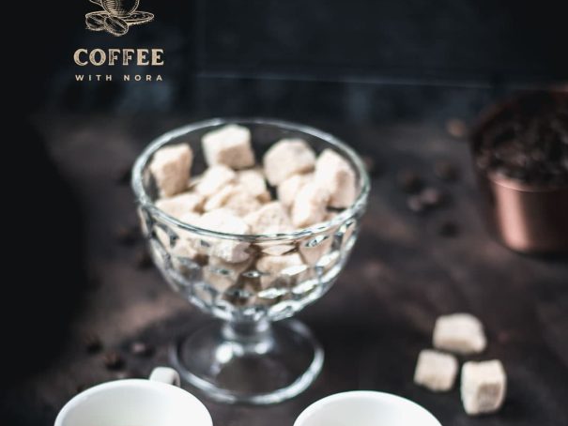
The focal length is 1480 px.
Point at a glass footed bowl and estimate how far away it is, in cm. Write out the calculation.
Position in the image: (251, 280)
Edge pixels: (241, 118), (254, 403)
Apparent span = √((254 - 241)² + (403 - 118)²) = 285 px
True span ≈ 13.2 cm
Depth = focal length · true span / apparent span = 1480 · 13.2 / 285 = 68.5 cm
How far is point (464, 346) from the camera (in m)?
0.760
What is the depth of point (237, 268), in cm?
65.8
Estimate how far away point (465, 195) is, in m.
0.911
